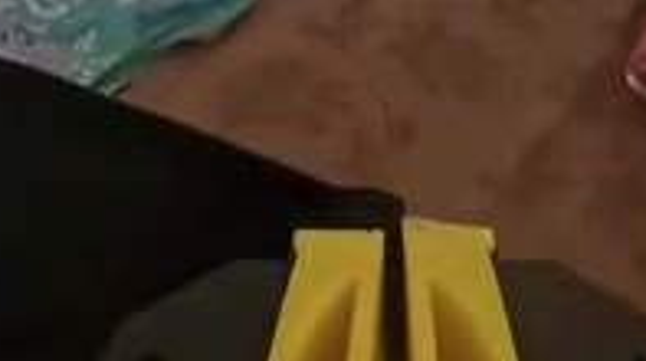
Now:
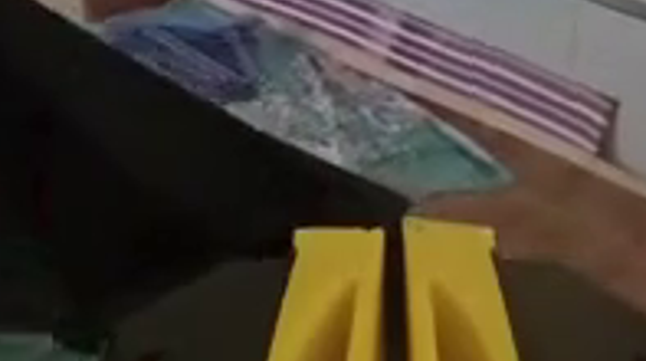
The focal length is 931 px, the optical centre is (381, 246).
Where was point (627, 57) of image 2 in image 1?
out of view
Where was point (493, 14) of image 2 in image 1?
out of view
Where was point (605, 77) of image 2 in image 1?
out of view
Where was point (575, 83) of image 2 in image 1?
out of view
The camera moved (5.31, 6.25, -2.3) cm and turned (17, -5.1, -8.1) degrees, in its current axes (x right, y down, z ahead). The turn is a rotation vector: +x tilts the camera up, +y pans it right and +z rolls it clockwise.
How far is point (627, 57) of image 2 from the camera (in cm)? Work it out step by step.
Match in image 1: out of view, so can't triangulate
Depth ≈ 317.7 cm
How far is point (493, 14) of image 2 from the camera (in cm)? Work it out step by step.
Match in image 1: out of view, so can't triangulate
Depth ≈ 351.0 cm
